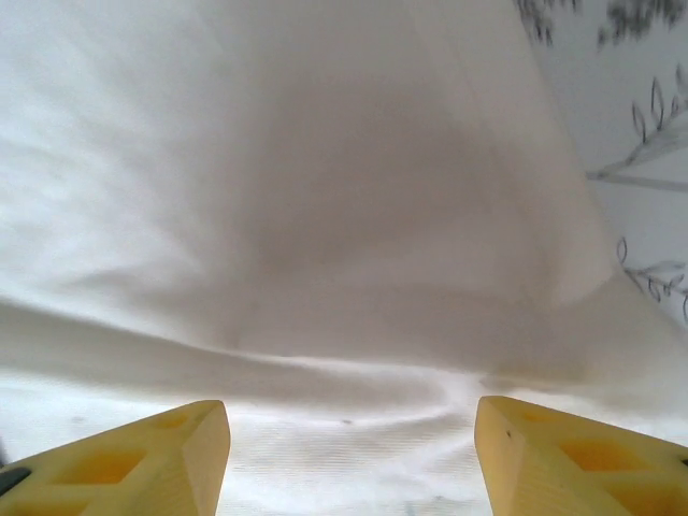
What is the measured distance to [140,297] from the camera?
11.6cm

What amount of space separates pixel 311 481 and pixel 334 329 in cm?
4.7

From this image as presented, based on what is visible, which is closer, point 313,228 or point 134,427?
point 134,427

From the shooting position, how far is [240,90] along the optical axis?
0.10 metres

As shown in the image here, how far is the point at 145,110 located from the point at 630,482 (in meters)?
0.12

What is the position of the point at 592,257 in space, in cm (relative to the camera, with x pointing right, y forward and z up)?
(5.6, 9.5, 0.0)

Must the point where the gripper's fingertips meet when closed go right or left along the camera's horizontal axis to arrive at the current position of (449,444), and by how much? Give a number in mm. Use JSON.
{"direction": "right", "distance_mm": 26}

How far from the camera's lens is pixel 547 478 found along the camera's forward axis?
0.207 ft

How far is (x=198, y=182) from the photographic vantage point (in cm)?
10.6

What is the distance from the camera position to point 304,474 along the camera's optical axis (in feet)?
0.39

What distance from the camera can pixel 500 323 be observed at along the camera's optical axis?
102 mm

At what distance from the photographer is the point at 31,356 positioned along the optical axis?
12.6 cm

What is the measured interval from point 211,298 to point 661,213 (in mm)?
110

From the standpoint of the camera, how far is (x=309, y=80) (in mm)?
97

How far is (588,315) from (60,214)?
139mm

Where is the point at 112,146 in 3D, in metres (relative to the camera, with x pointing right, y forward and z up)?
(-0.061, 0.107, 0.029)

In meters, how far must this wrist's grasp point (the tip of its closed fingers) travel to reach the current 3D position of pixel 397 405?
0.02

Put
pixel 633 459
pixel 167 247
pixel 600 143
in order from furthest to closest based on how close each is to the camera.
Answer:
1. pixel 167 247
2. pixel 600 143
3. pixel 633 459

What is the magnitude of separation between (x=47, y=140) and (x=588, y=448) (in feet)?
0.47

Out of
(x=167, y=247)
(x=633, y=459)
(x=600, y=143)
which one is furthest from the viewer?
(x=167, y=247)

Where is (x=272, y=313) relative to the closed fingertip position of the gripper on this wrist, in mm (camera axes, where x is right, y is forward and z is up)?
(-21, 17, 21)

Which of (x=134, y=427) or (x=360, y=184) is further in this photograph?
(x=360, y=184)

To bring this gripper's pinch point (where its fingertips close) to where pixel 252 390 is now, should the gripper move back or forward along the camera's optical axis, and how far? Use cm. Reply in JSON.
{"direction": "forward", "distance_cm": 2.3}

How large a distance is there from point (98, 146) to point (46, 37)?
29 millimetres

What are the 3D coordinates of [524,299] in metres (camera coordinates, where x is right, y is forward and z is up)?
(0.042, 0.100, -0.010)

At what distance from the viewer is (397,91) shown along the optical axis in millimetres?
94

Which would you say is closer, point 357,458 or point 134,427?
point 134,427
